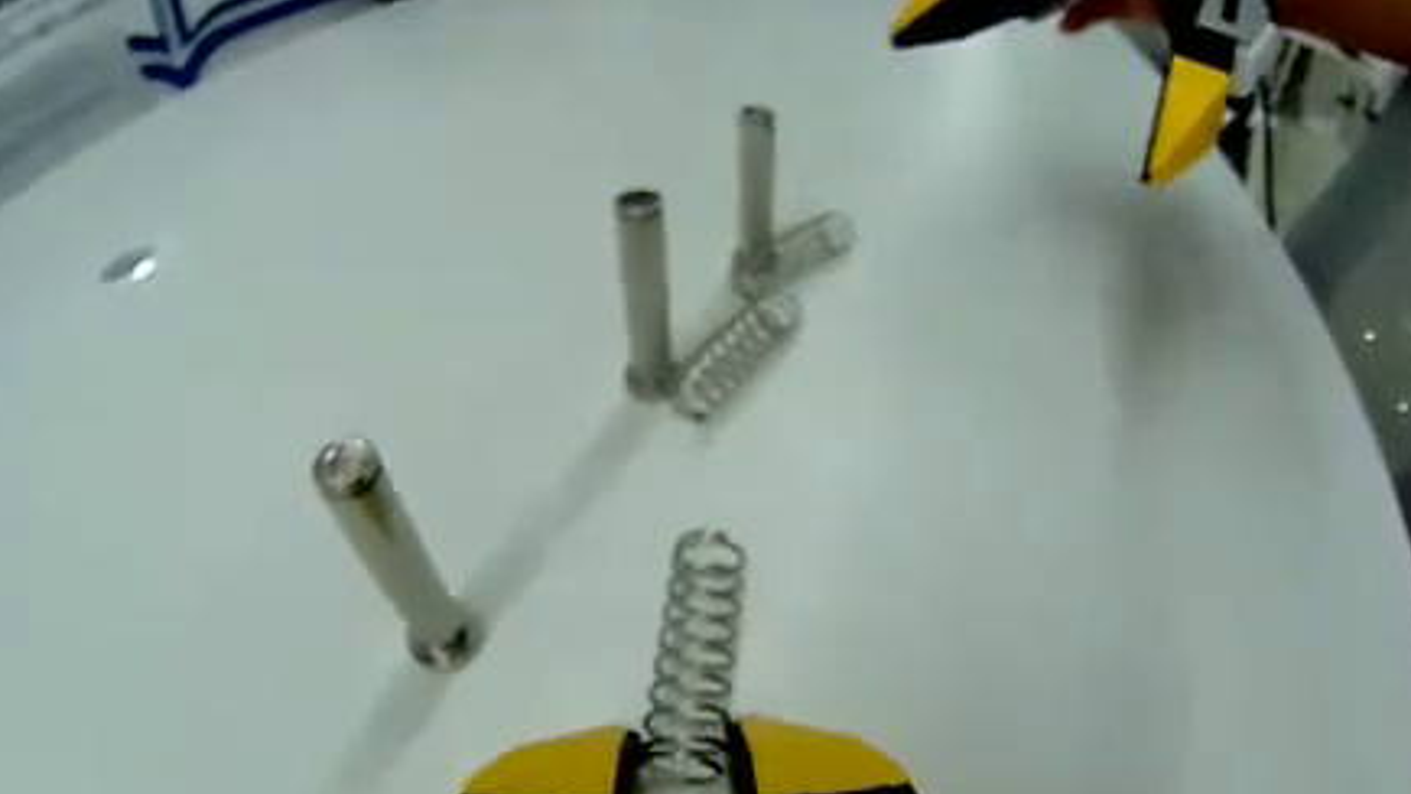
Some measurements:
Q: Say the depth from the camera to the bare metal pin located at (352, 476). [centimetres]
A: 9.9cm
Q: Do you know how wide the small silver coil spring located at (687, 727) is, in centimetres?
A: 1.7cm
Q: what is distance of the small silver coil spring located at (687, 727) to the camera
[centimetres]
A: 12.3cm
